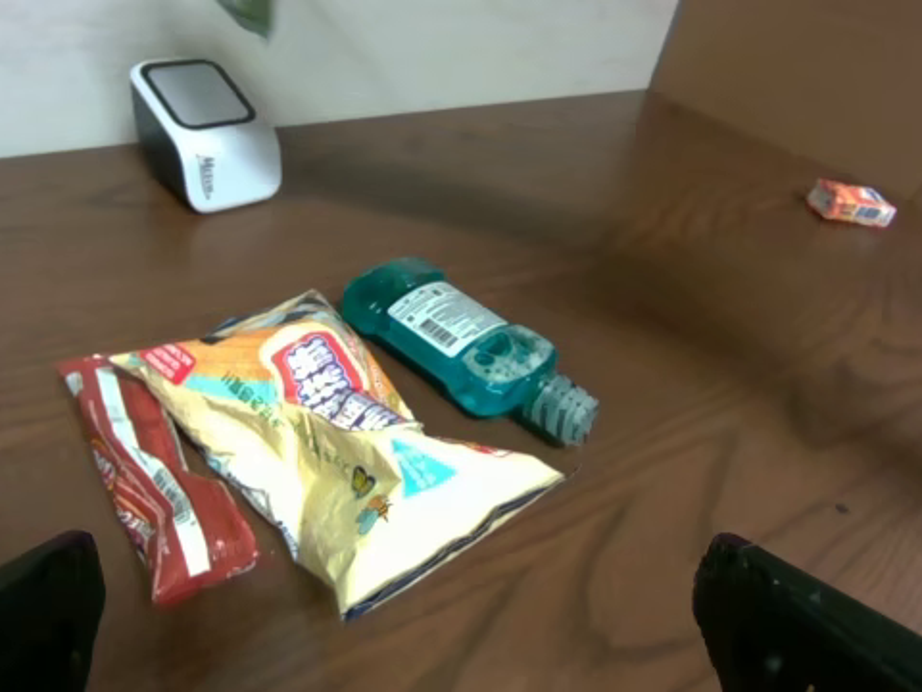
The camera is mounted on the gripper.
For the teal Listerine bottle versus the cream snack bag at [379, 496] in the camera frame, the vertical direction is up.
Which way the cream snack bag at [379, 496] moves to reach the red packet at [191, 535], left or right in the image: left.
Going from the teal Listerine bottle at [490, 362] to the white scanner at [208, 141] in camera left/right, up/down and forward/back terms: 20 cm left, 17 cm up and 13 cm forward.
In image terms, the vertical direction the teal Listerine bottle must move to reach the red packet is down.
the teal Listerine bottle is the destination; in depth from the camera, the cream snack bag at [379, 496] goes farther
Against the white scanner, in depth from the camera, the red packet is closer.
